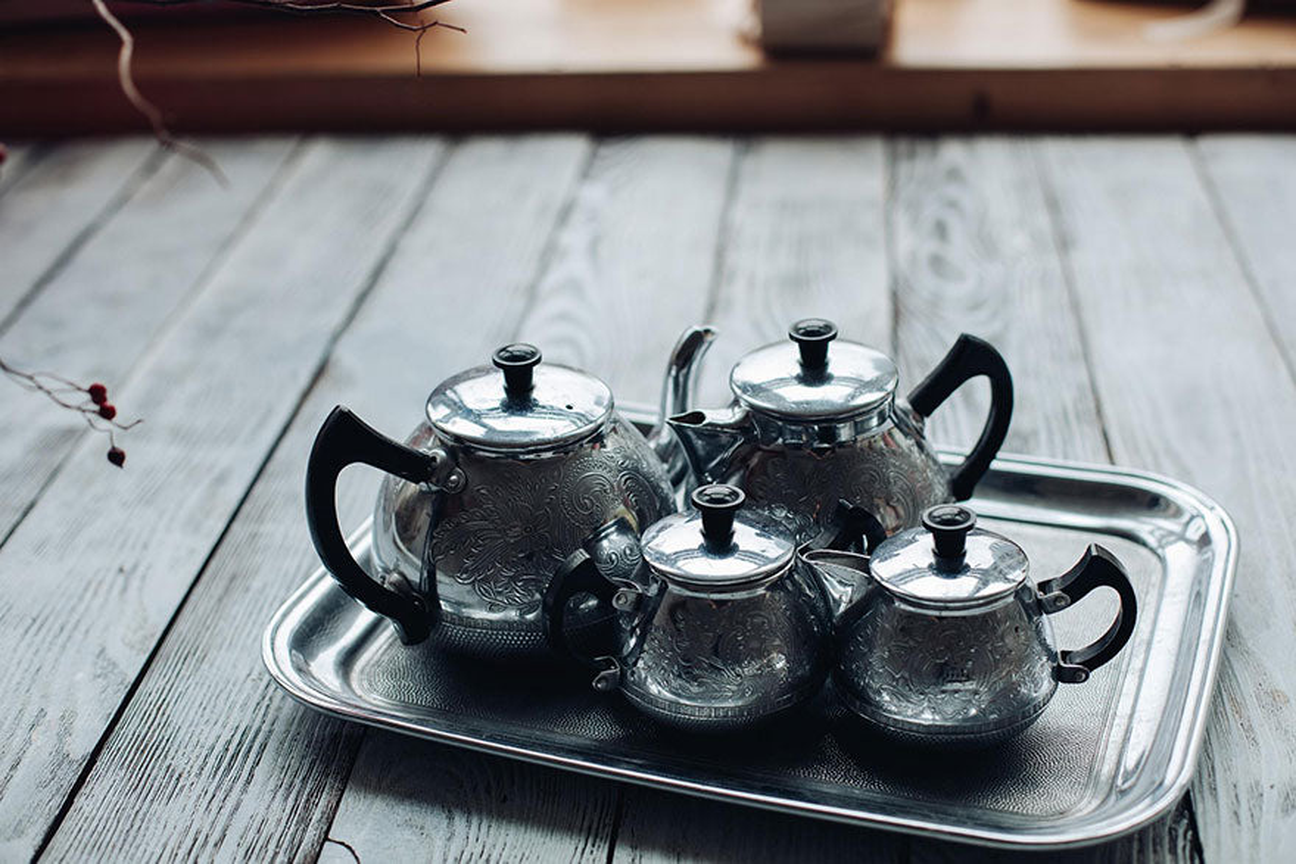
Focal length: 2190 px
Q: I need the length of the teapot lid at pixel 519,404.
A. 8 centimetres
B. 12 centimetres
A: A.
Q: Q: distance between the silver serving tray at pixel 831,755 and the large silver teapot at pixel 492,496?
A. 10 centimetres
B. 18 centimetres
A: B.
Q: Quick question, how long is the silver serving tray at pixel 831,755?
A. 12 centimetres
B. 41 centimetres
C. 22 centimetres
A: B.
